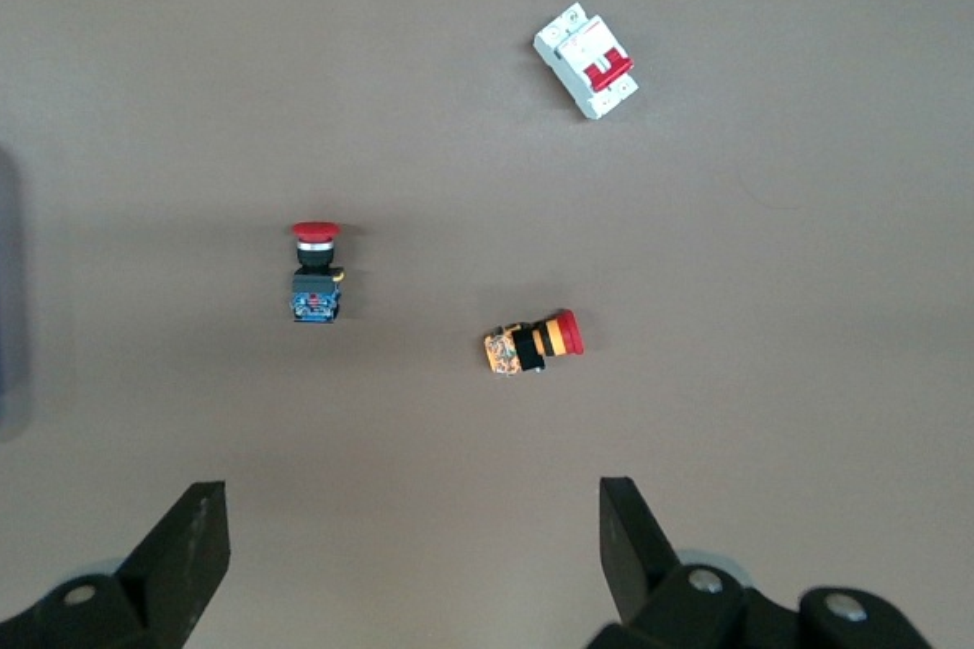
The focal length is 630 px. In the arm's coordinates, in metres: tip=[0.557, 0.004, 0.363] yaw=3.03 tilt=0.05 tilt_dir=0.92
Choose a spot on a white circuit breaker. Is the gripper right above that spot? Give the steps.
White circuit breaker: at (579, 48)
Where the gripper would land: (447, 262)
Offset right in the picture ≈ 0.095 m
Offset up in the picture ≈ 0.161 m
Picture right, in the arm's axes = (cos(yaw), sin(yaw)) = (cos(3.03), sin(3.03)) = (-0.994, 0.111)
Picture up, in the arm's axes = (-sin(yaw), cos(yaw)) = (-0.111, -0.994)
Move = offset right · picture right + offset up · picture up = 0.095 · (-0.994, 0.111) + 0.161 · (-0.111, -0.994) = (-0.112, -0.149) m
Goal = tip + move = (0.557, 0.004) + (-0.112, -0.149) = (0.445, -0.145) m
Length of the move = √((-0.112)² + (-0.149)²) = 0.186 m
Lined up (within 0.02 m)? 0.186 ≥ 0.02, so no
